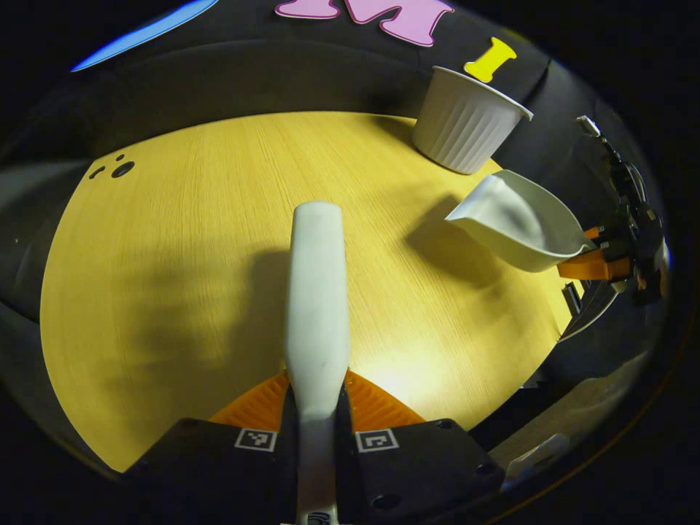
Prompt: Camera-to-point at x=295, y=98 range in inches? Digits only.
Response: 14.4

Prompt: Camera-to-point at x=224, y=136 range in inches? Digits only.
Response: 12.5

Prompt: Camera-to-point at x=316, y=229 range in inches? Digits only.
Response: 5.6

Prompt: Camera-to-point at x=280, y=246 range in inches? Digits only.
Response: 9.4

